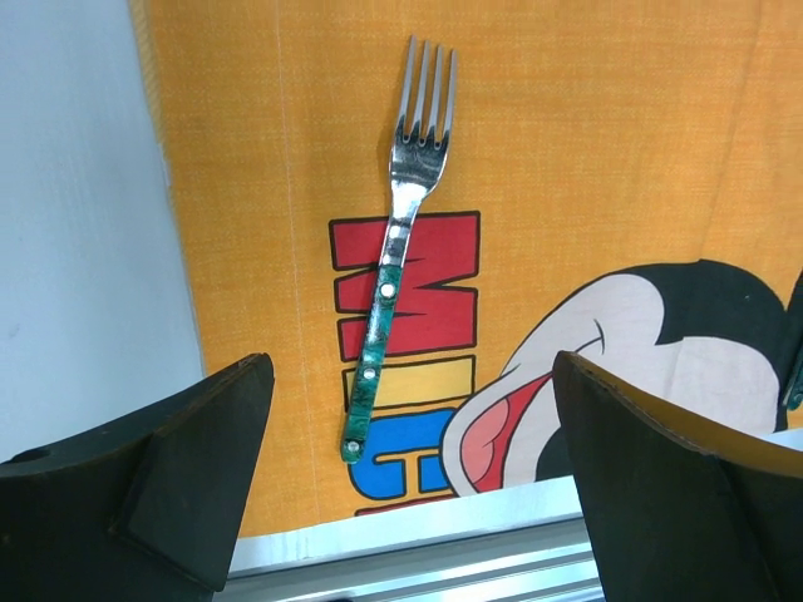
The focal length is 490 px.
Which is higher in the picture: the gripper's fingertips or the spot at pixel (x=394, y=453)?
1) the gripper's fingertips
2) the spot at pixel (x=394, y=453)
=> 1)
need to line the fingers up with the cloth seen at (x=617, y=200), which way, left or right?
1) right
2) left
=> 1)
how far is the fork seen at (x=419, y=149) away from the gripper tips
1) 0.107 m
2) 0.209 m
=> 1)
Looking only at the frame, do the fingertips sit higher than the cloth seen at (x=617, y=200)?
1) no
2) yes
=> 1)
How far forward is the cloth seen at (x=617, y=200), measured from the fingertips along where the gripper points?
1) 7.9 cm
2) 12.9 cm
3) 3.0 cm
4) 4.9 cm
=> 2)
